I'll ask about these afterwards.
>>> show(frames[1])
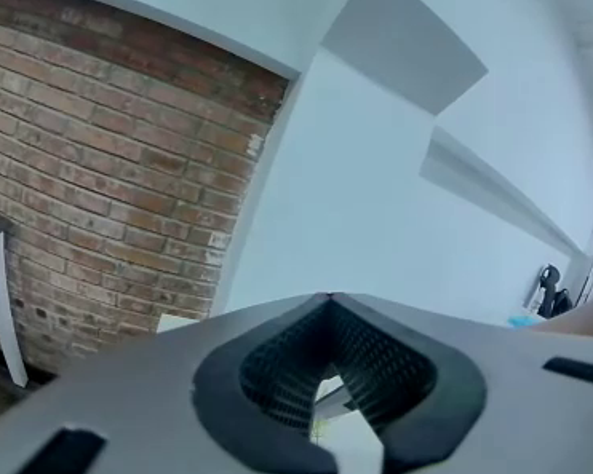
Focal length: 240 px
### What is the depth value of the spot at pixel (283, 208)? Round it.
0.55 m

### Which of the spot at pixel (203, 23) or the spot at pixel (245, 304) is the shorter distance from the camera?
the spot at pixel (203, 23)

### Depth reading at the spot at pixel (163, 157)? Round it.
0.60 m

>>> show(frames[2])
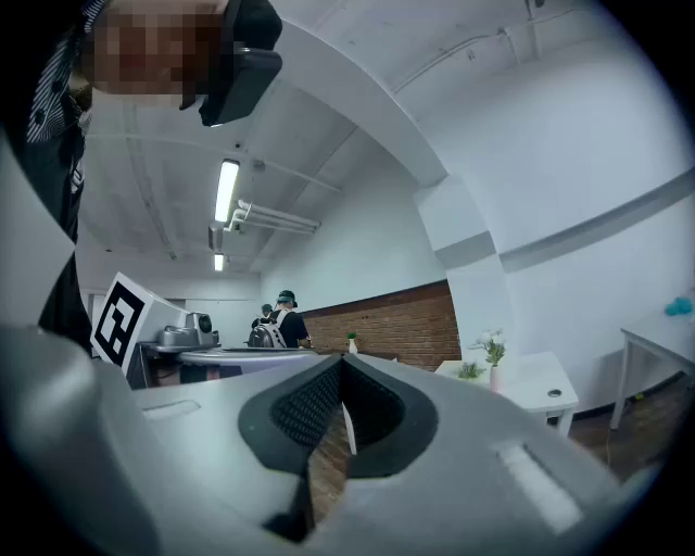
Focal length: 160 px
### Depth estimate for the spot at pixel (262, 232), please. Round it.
2.99 m

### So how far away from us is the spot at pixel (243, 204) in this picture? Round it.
1.73 m

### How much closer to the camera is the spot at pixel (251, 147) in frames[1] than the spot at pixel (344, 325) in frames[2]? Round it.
1.57 m

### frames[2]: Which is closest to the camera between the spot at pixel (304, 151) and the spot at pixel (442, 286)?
the spot at pixel (442, 286)

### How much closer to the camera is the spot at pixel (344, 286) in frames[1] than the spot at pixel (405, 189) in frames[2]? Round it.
0.78 m

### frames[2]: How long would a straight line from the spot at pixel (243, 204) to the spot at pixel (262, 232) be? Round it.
1.32 m

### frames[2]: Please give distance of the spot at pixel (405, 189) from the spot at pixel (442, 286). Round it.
1.00 m

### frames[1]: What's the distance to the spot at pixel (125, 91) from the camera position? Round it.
0.50 m

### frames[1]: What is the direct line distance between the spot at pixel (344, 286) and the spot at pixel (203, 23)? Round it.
0.75 m

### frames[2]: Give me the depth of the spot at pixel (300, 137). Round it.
1.48 m

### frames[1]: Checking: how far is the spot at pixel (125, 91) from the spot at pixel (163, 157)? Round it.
0.20 m

